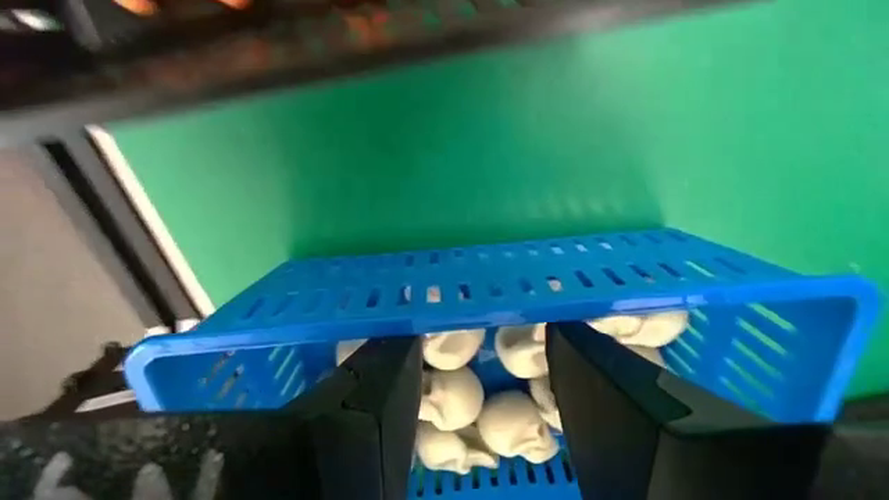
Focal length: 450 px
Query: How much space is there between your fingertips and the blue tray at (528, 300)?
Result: About 18 millimeters.
